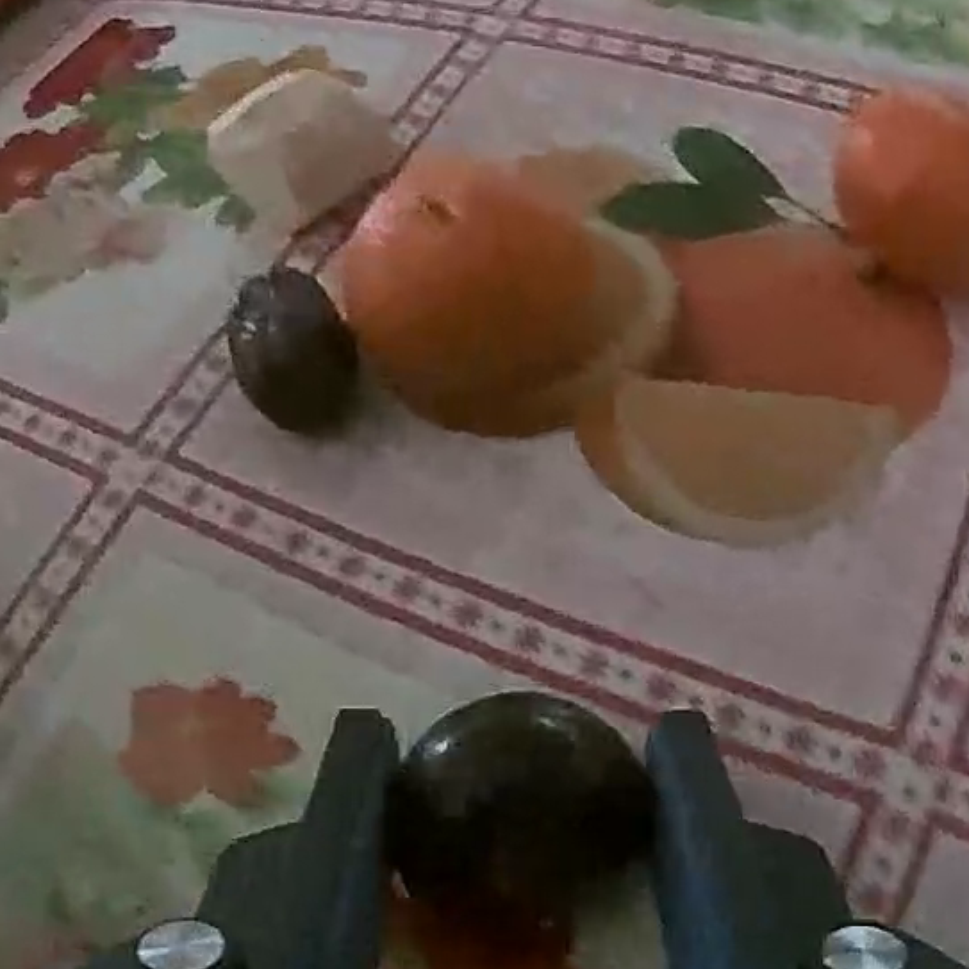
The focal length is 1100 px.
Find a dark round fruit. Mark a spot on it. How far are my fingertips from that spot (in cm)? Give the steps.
Where the fingertips would meet: pixel (517, 763), depth ≈ 12.9 cm
Dark round fruit: pixel (518, 802), depth ≈ 10.8 cm
Forward = object depth − fingertip depth = 10.8 − 12.9 = -2.1 cm
Right of the fingertips ≈ 0.0 cm
Down from the fingertips ≈ -0.2 cm
Total distance = √(forward² + right² + down²) = √((-2.1)² + 0.0² + (-0.2)²) = 2.1 cm
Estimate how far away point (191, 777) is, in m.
0.135
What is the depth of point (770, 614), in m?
0.139
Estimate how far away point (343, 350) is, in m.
0.158
